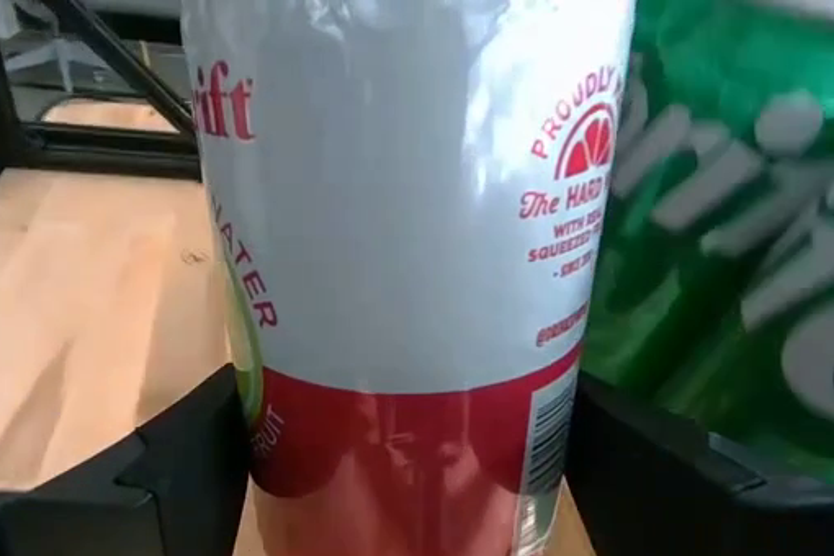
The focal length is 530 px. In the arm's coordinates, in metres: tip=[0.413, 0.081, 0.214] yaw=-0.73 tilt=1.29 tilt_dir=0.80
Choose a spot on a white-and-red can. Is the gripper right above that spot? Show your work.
White-and-red can: at (403, 246)
Going straight down, the gripper lands: below the image
Gap right in the image ~ -0.013 m
Gap up in the image ~ -0.023 m (as if seen from straight overhead; perspective puts the point's pixel above the landing spot)
Image right, in the arm's axes = (cos(yaw), sin(yaw)) = (cos(-0.73), sin(-0.73)) = (0.745, -0.667)
Image up, in the arm's axes = (-sin(yaw), cos(yaw)) = (0.667, 0.745)
Move = gap right * image right + gap up * image up = -0.013 * (0.745, -0.667) + (-0.023) * (0.667, 0.745) = (-0.025, -0.008) m
New position = tip + move = (0.413, 0.081) + (-0.025, -0.008) = (0.388, 0.073) m
Length of the move = sqrt((-0.025)**2 + (-0.008)**2) = 0.026 m
Lined up (within 0.02 m)? 0.026 >= 0.02, so no
